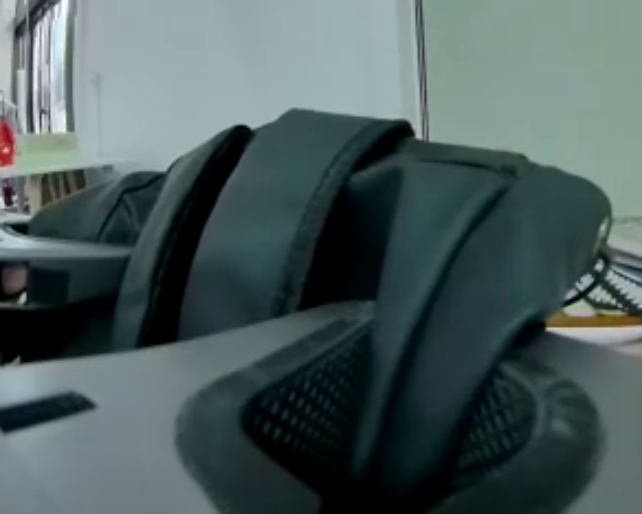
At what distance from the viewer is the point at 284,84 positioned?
3.653 feet

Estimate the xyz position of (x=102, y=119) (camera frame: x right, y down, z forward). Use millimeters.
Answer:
(-1433, -758, 1881)

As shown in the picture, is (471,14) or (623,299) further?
(471,14)

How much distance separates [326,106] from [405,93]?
11.13 inches

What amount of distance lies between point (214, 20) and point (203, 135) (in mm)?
506

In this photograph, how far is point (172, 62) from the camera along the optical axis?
4.549 ft

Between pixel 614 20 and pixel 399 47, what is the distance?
753 mm

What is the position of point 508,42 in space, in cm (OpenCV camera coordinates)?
(62.1, -68.7, 82.3)

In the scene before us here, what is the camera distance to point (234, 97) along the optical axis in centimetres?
125.2

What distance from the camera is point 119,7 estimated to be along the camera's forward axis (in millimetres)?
1514

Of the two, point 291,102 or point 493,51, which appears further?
point 291,102

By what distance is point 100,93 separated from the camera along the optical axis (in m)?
1.827

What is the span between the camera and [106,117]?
72.71 inches

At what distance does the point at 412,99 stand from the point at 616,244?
0.773m

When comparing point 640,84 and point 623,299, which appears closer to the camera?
point 623,299

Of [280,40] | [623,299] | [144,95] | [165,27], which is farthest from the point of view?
[144,95]

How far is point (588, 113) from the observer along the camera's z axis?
78.8cm

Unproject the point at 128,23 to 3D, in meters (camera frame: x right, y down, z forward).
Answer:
(-1.175, -1.206, 1.501)

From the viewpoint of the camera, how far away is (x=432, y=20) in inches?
36.26

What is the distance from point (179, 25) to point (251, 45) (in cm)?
51.2

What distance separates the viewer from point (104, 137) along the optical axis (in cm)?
191.5

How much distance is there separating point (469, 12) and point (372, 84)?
0.456m

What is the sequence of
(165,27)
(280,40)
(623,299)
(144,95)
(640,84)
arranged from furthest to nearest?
(144,95)
(165,27)
(280,40)
(640,84)
(623,299)
